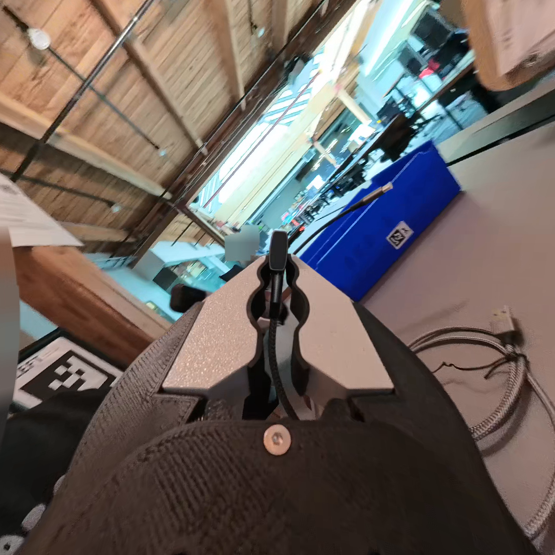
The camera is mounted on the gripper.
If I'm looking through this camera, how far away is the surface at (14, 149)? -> Roughly 93.4 in from the viewpoint.
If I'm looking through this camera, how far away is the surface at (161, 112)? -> Roughly 139.3 in from the viewpoint.
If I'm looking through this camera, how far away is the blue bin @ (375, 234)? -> Roughly 15.3 in from the viewpoint.
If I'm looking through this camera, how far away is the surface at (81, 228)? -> Roughly 151.6 in from the viewpoint.
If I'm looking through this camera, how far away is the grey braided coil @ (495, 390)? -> Roughly 6.4 in from the viewpoint.
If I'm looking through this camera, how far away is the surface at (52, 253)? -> Roughly 31.2 in from the viewpoint.
